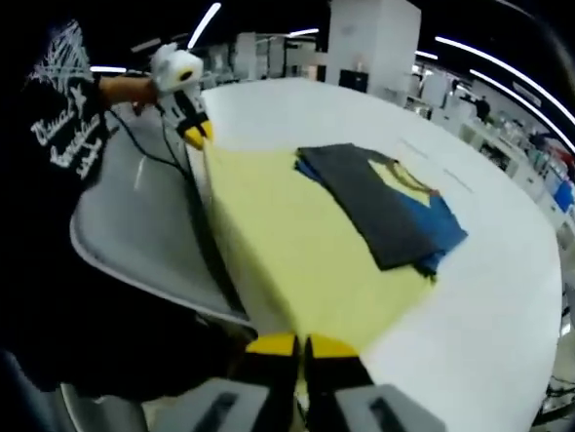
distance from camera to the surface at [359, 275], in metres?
0.212 metres
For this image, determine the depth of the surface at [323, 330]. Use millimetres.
166 millimetres
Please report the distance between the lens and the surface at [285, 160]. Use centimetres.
39.0 centimetres
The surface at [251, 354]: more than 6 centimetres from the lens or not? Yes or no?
Yes
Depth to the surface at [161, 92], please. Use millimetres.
237 millimetres
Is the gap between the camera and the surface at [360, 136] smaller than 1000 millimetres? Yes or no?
Yes
